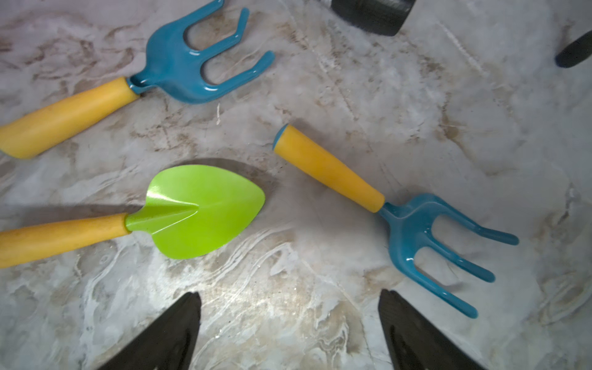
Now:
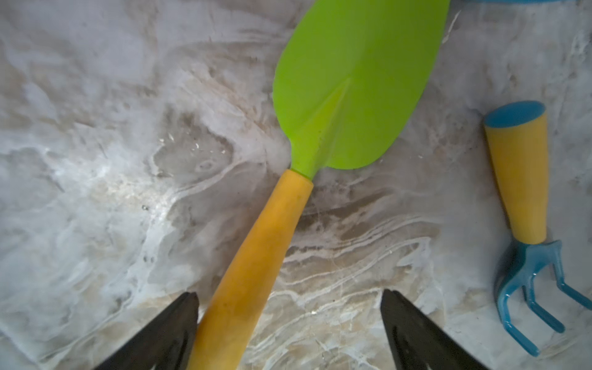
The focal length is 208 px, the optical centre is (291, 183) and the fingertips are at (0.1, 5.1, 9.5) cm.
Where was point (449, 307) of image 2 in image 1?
[354, 295]
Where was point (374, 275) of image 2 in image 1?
[254, 289]
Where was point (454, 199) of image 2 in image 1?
[292, 206]
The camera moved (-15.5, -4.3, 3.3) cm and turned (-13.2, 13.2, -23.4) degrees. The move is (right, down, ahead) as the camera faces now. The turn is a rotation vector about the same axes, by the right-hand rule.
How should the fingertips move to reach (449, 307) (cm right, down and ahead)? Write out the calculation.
Same point in image 1: (354, 295)
Lens distortion: small
With the camera's turn undone = (354, 295) rotated by (13.2, -13.2, 23.4) degrees = (267, 243)
Disparity in x = 267 - 449 = -182 px
Pixels from centre = 267 - 291 = -24 px
Depth = (focal length * move right - pixels from centre * move ahead) / disparity = (208 * (-15.5) - (-24) * 3.3) / (-182) = (-3224 - (-79.2)) / (-182) = -3144.8 / (-182) = 17.3 cm
Right of the camera ~ 13.2 cm
Down from the camera ~ 9.6 cm
From the fingertips = (right, down, depth) - fingertips = (13.2, 9.6, 17.3) - (0.1, 5.1, 9.5) = (13.1, 4.5, 7.8) cm
Is that point where the fingertips would close? no
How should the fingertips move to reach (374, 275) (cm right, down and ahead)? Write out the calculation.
Same point in image 1: (254, 289)
Lens distortion: small
With the camera's turn undone = (254, 289) rotated by (13.2, -13.2, 23.4) degrees = (176, 209)
Disparity in x = 176 - 374 = -198 px
Pixels from centre = 176 - 291 = -115 px
Depth = (focal length * move right - pixels from centre * move ahead) / disparity = (208 * (-15.5) - (-115) * 3.3) / (-198) = (-3224 - (-379.5)) / (-198) = -2844.5 / (-198) = 14.4 cm
Right of the camera ~ 5.7 cm
Down from the camera ~ 5.9 cm
From the fingertips = (right, down, depth) - fingertips = (5.7, 5.9, 14.4) - (0.1, 5.1, 9.5) = (5.6, 0.8, 4.9) cm
Is that point where the fingertips would close? no
